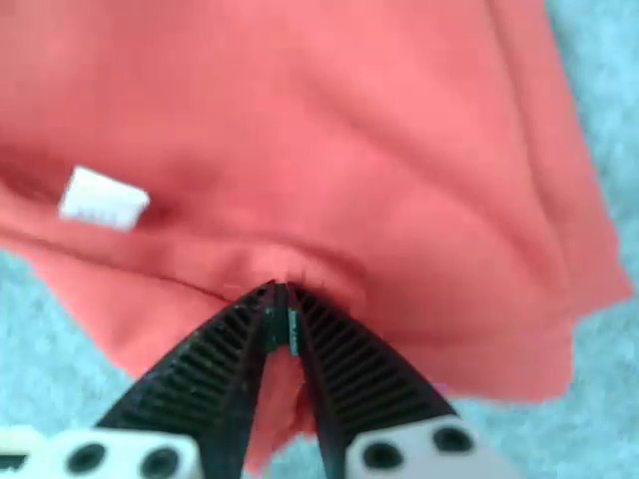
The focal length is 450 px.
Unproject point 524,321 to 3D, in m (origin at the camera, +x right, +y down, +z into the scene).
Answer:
(0.063, 0.027, 0.136)

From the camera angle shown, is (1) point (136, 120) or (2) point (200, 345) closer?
(2) point (200, 345)

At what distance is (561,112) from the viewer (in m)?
0.110

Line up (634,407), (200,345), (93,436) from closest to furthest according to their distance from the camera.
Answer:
(93,436)
(200,345)
(634,407)

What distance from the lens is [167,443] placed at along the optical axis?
0.074m

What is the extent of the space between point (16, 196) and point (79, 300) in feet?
0.123

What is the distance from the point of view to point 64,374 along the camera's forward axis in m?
0.198

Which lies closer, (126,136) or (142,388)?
(142,388)

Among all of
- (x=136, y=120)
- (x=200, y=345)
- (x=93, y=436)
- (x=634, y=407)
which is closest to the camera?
(x=93, y=436)

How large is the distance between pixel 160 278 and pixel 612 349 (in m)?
0.154

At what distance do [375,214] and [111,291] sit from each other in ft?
0.292

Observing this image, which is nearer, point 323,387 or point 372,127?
point 323,387

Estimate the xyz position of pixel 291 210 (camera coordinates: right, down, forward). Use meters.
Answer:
(-0.007, -0.007, 0.132)

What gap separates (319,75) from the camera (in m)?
0.111

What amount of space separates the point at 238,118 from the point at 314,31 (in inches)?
1.19

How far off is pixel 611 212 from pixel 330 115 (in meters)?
0.083

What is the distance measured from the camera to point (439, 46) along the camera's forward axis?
0.103 m

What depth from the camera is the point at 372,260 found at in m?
0.134

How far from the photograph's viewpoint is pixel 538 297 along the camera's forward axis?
132 millimetres

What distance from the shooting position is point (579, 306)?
0.134 meters

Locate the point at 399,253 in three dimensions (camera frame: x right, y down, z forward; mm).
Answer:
(25, 6, 131)

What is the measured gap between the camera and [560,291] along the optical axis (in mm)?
131

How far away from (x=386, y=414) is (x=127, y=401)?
4.9cm
